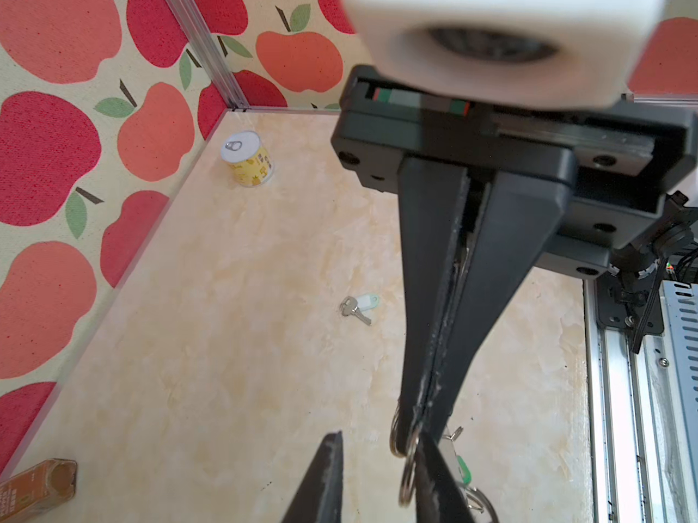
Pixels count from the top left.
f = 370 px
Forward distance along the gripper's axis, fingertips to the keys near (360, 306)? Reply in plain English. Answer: The gripper's remaining advance to be level with the keys near (360, 306) is 366 millimeters.
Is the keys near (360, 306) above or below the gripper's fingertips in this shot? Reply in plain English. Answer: The keys near (360, 306) appears above the gripper's fingertips in the shot.
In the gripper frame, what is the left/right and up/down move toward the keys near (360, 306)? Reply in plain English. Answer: Aligning the claw with the keys near (360, 306) in the gripper frame takes 19 millimeters left and 224 millimeters down.
